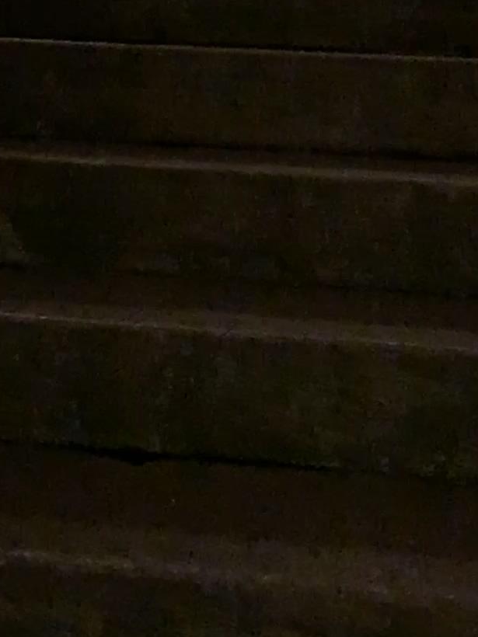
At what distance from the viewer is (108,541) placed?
51.2 inches

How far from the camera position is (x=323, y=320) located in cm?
158

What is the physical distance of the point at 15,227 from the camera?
6.14 ft

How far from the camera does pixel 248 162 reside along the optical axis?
1.92m

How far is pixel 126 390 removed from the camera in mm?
1548

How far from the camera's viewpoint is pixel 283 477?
1.49 metres

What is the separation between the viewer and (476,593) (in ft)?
3.97

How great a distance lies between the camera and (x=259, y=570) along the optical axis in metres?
1.24

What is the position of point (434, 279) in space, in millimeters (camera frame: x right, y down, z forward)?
(278, -55, 1743)

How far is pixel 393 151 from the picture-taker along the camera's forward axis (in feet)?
6.38
